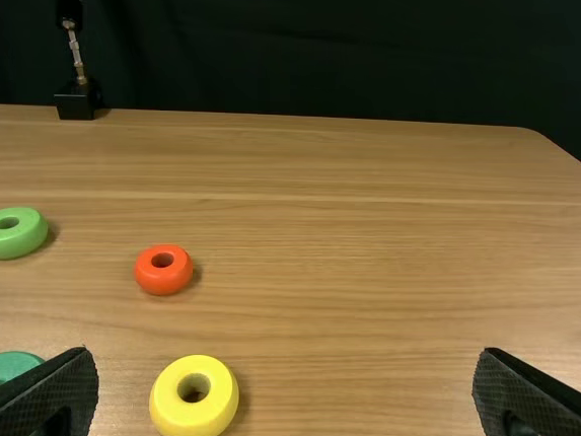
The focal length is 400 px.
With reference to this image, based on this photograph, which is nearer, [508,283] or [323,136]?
[508,283]

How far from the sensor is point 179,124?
21.77 inches

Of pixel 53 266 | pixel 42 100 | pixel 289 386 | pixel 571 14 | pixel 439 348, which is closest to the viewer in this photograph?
pixel 289 386

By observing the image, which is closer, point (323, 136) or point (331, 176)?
point (331, 176)

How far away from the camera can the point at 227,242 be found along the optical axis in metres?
0.351

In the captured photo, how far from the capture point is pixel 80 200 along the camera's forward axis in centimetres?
38.6

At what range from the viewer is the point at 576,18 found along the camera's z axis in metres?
0.640

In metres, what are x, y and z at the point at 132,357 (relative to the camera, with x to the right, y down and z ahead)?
(-0.102, 0.090, 0.250)

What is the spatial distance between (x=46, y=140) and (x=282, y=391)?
0.438 meters

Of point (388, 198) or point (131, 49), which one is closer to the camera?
point (388, 198)

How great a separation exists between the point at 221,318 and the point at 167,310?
40mm

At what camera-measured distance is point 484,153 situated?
55.6 cm

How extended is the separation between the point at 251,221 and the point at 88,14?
51.0cm

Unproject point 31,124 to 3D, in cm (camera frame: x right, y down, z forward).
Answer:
(-34.6, -12.6, 51.9)

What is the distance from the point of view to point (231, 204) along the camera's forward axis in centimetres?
40.2

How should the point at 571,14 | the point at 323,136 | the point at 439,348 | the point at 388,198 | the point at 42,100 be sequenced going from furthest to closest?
the point at 42,100
the point at 571,14
the point at 323,136
the point at 388,198
the point at 439,348

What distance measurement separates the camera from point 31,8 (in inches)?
24.38

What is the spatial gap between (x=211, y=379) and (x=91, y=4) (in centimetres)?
65.6

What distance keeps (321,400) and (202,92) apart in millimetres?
602

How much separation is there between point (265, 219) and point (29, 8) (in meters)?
0.565

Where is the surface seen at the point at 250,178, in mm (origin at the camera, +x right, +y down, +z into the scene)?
(-45, -44, 446)

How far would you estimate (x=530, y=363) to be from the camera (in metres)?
0.272

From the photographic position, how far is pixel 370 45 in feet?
2.166
